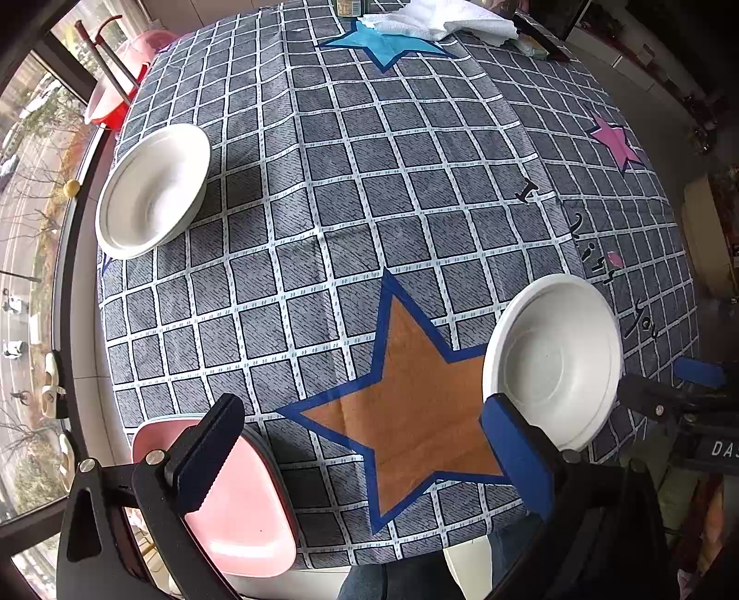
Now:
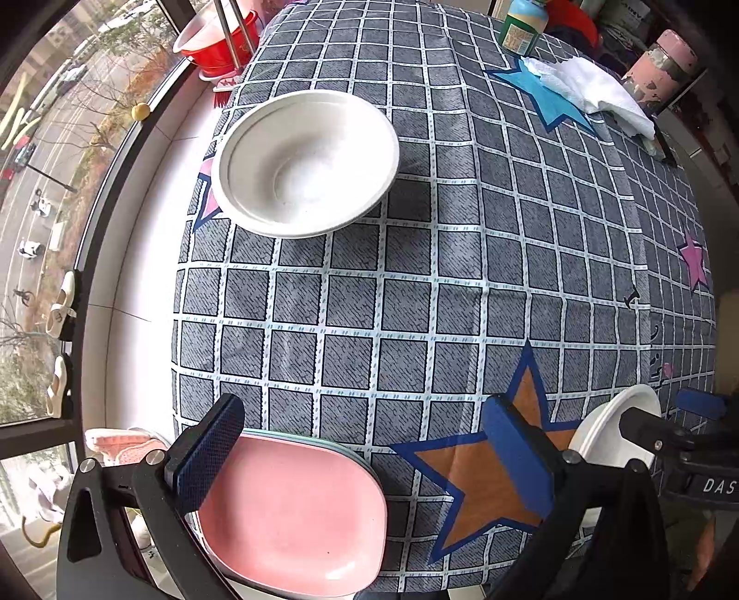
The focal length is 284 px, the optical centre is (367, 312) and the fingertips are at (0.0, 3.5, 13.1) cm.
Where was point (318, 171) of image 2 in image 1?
[171, 194]
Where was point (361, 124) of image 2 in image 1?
[188, 144]
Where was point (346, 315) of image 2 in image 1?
[209, 302]
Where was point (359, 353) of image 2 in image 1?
[226, 330]
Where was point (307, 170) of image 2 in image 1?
[166, 197]
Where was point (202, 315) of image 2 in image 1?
[118, 338]
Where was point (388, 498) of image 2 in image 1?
[294, 466]
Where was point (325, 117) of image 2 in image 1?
[165, 150]
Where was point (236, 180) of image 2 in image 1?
[113, 227]
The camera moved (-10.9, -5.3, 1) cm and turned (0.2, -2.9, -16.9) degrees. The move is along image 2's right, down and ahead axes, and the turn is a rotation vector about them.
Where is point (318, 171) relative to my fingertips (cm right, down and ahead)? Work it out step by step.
Match in image 1: (171, 194)
Lens distortion: too large to triangulate
Depth by eye ≈ 22.8 cm
Right of the camera ≈ -4.3 cm
Down from the camera ≈ -12.5 cm
Offset = (right, down, depth) − fingertips = (-4.3, -12.5, 22.8) − (0.0, 3.5, 13.1) = (-4.3, -16.0, 9.7) cm
Would the fingertips close on that exact spot? no
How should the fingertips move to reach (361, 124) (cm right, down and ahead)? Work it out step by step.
Match in image 1: (188, 144)
Lens distortion: too large to triangulate
Depth by eye ≈ 19.9 cm
Right of the camera ≈ -0.5 cm
Down from the camera ≈ -15.6 cm
Offset = (right, down, depth) − fingertips = (-0.5, -15.6, 19.9) − (0.0, 3.5, 13.1) = (-0.5, -19.1, 6.8) cm
Would the fingertips close on that exact spot? no
